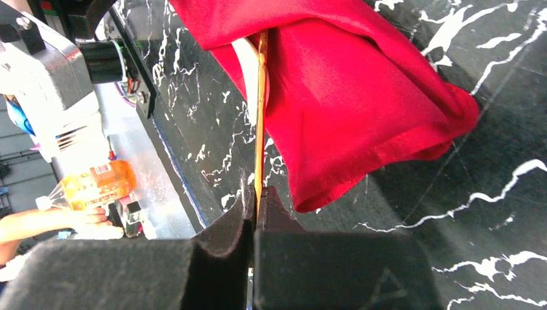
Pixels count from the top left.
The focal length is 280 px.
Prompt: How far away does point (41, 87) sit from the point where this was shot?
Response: 15.0 cm

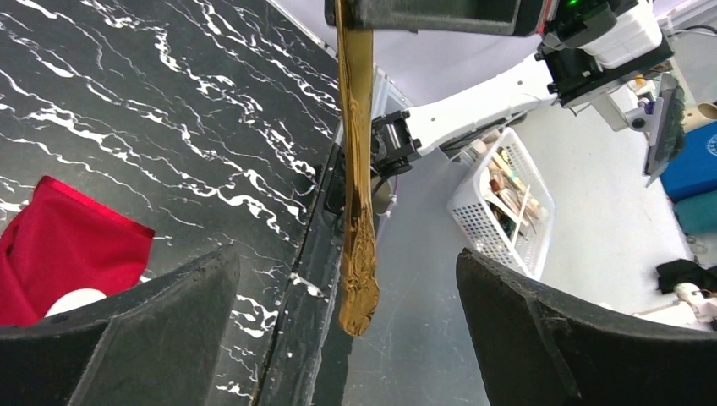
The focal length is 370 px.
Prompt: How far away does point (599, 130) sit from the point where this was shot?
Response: 245.3 cm

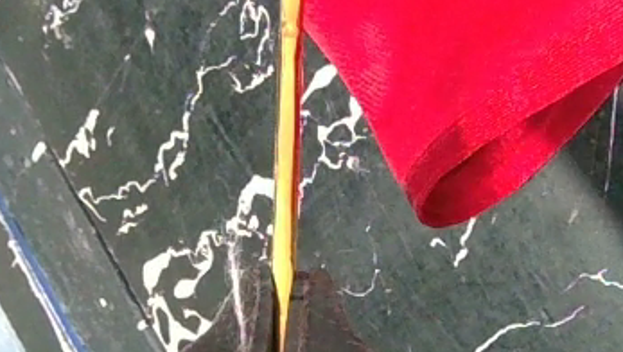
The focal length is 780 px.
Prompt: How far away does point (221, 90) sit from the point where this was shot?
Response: 26.6 cm

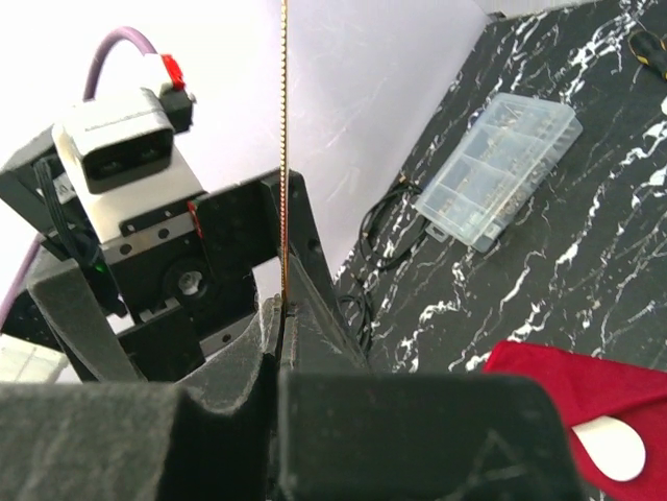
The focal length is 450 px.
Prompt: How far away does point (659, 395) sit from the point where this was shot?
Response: 35.8 cm

